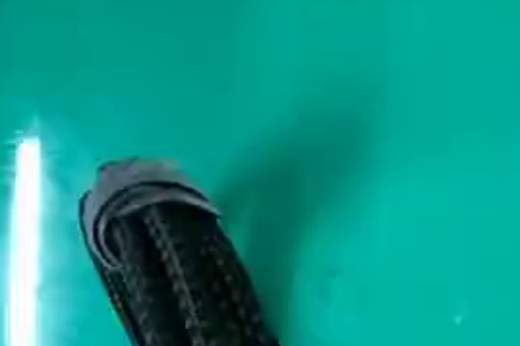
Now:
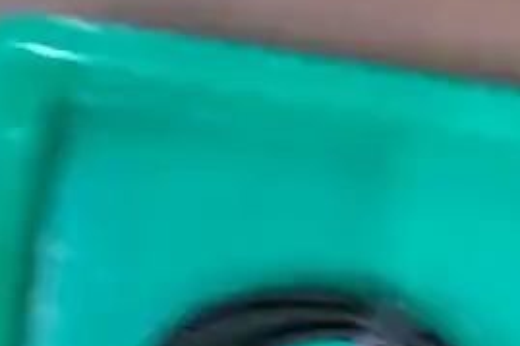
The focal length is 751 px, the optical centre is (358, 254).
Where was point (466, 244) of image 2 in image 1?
[465, 41]
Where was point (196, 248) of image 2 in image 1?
[154, 84]
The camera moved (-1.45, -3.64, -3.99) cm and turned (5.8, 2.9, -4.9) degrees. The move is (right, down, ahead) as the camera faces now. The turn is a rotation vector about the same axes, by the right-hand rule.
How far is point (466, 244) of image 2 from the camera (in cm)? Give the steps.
Match in image 1: (465, 41)
Lens distortion: small
With the camera's turn undone = (465, 41) rotated by (-5.8, -2.9, 4.9) degrees = (439, 130)
Shift in y = 130 - 244 = -114 px
Pixels from centre = 130 - 254 = -124 px
Depth = (focal length × move down - pixels from centre × move ahead) / shift = (751 × (-3.64) - (-124) × (-3.99)) / (-114) = (-2733.64 - 494.76) / (-114) = -3228.4 / (-114) = 28.3 cm
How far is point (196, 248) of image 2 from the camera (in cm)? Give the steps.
Match in image 1: (154, 84)
Lens distortion: small
With the camera's turn undone = (154, 84) rotated by (-5.8, -2.9, 4.9) degrees = (129, 142)
Shift in y = 142 - 248 = -106 px
Pixels from centre = 142 - 254 = -112 px
Depth = (focal length × move down - pixels from centre × move ahead) / shift = (751 × (-3.64) - (-112) × (-3.99)) / (-106) = (-2733.64 - 446.88) / (-106) = -3180.52 / (-106) = 30.0 cm
